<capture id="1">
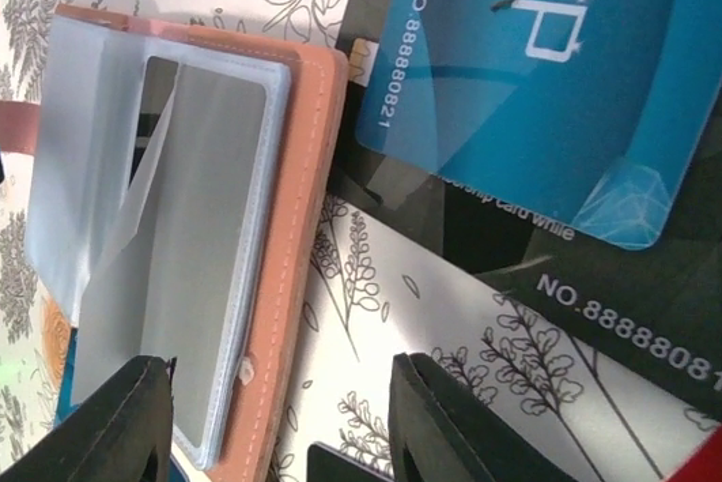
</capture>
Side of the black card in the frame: right.
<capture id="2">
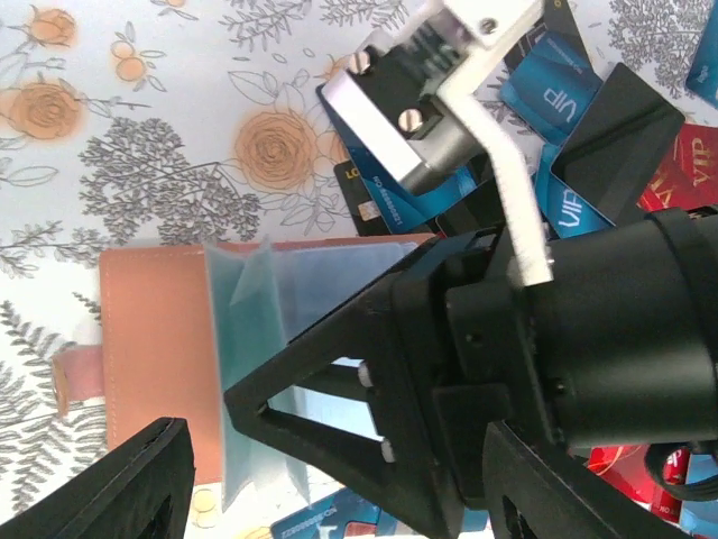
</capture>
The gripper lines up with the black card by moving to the right.
